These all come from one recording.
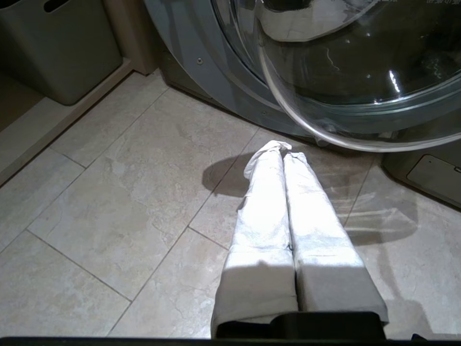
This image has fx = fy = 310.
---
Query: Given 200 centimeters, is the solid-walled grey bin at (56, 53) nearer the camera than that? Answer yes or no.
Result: yes
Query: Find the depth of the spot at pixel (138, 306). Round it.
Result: About 71 centimeters.
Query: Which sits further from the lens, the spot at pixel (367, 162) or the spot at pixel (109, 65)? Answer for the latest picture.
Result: The spot at pixel (109, 65) is further.
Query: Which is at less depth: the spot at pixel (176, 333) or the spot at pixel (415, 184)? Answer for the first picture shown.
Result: The spot at pixel (176, 333) is nearer.
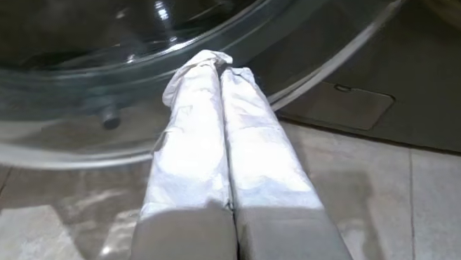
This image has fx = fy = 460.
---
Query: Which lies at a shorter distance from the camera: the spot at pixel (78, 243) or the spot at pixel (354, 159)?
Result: The spot at pixel (78, 243), I think.
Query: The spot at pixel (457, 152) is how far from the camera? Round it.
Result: 88 centimeters or so.
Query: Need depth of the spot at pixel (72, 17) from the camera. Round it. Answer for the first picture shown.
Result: Depth: 84 centimeters.
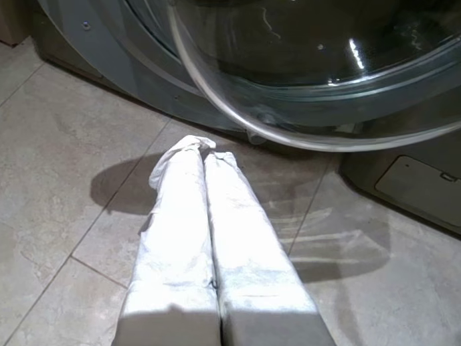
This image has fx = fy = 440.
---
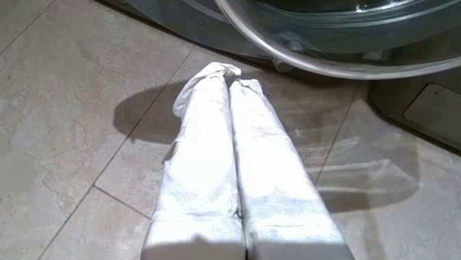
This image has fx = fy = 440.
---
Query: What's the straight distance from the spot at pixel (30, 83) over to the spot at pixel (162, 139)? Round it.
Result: Roughly 30 centimeters in a straight line.
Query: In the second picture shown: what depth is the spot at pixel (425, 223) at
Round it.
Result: Roughly 81 centimeters.
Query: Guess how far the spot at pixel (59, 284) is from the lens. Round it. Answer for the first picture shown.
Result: It's roughly 75 centimeters from the lens.
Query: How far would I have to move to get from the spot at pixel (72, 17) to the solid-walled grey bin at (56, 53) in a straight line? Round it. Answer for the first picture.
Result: It's about 10 centimeters.
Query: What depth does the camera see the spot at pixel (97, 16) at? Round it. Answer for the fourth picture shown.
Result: 96 centimeters or so.
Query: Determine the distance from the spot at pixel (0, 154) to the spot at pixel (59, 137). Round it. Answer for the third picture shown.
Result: Roughly 13 centimeters.
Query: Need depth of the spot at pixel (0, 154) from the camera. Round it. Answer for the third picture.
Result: Approximately 84 centimeters.
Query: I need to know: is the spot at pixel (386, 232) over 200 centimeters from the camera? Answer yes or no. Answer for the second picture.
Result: no
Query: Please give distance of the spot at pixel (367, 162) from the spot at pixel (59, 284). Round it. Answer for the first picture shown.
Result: approx 85 centimeters
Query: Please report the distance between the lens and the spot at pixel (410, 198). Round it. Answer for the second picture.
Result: The depth is 83 centimeters.
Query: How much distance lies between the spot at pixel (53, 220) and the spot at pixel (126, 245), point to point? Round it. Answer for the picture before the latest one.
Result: About 15 centimeters apart.
